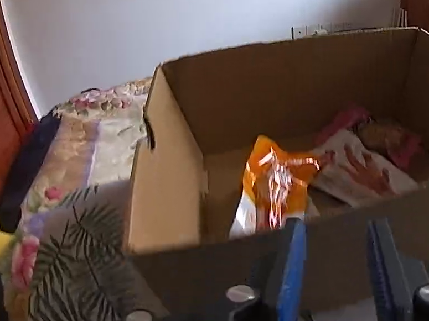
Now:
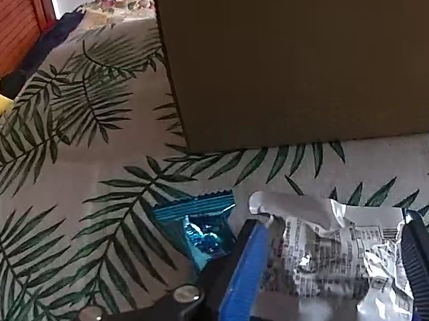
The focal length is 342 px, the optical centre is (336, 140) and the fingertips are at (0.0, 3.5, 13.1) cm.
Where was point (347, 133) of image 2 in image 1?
[314, 309]
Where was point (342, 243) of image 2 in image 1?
out of view
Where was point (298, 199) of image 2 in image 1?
out of view
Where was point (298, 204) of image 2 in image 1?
out of view
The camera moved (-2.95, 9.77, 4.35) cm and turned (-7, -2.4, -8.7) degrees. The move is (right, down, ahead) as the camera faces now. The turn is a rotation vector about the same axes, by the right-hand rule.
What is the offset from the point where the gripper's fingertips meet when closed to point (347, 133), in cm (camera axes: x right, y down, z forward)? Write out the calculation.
In image 1: (314, 309)
Lens distortion: too large to triangulate
Depth ≈ 20.2 cm
Right of the camera = (x − centre x) × depth / focal length = (347 − 336) × 20.2 / 342 = 0.6 cm
Down from the camera = (y − centre y) × depth / focal length = (133 − 140) × 20.2 / 342 = -0.4 cm
From the fingertips = (right, down, depth) − fingertips = (0.6, -0.4, 20.2) − (0.0, 3.5, 13.1) = (0.6, -3.9, 7.1) cm
Between the fingers? no
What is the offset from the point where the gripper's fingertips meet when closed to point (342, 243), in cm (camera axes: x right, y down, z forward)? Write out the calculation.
In image 1: out of view, so can't triangulate
Depth ≈ 13.4 cm
Right of the camera ≈ 0.2 cm
Down from the camera ≈ 4.2 cm
From the fingertips = (right, down, depth) − fingertips = (0.2, 4.2, 13.4) − (0.0, 3.5, 13.1) = (0.2, 0.7, 0.3) cm
Between the fingers? yes
